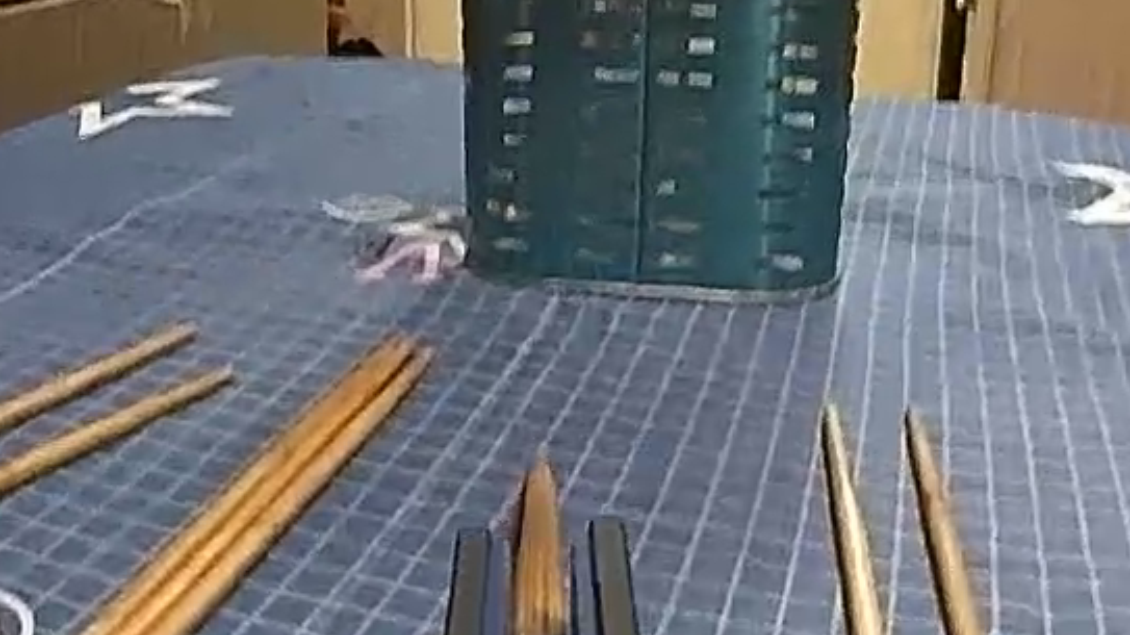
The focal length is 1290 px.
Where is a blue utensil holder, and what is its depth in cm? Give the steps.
Pixel: (656, 69)
Edges: (467, 91), (847, 110)
Span in pixels = √((847 - 467)² + (110 - 91)²) = 380 px
Physical span ≈ 14.2 cm
Depth = focal length × physical span / span in pixels = 1290 × 14.2 / 380 = 48.2 cm
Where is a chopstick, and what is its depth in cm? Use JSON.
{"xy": [67, 388], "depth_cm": 38.9}
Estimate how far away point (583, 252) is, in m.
0.483
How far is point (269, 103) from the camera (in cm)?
79.1
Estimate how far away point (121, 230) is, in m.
0.545
